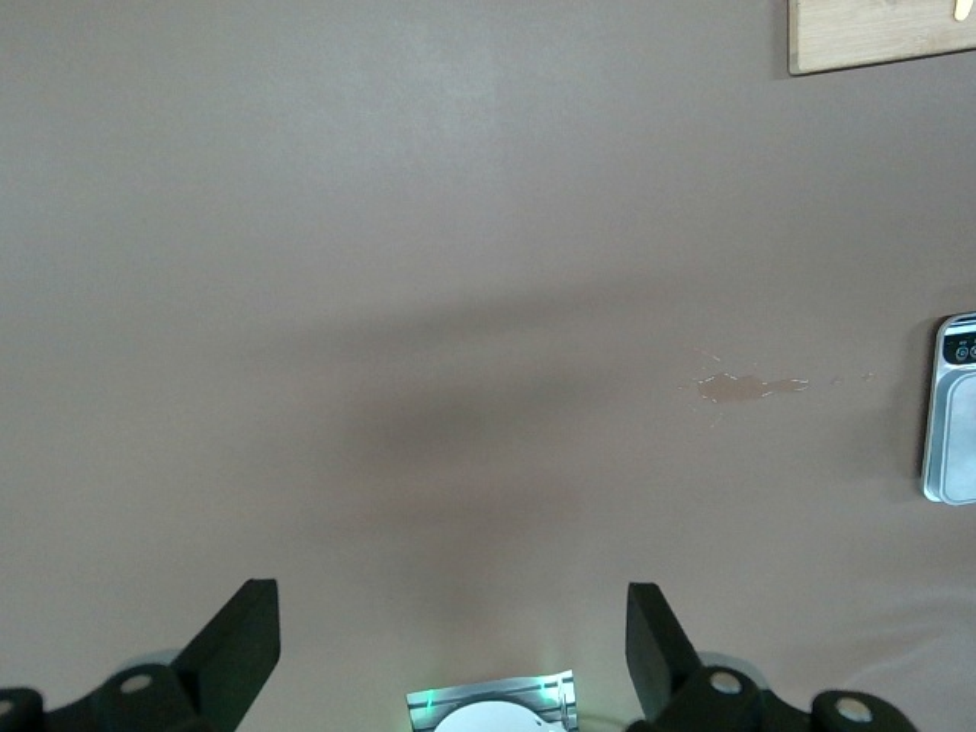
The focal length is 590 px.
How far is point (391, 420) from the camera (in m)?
0.576
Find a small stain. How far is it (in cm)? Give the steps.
Pixel: (723, 388)
Edge pixels: (699, 390), (807, 380)
Apparent span = √((807 - 699)² + (390 - 380)²) = 108 px
Physical span ≈ 11.1 cm
Distance = focal length × physical span / apparent span = 590 × 11.1 / 108 = 60.6 cm
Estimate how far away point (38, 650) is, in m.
0.632
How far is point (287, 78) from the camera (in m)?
0.480
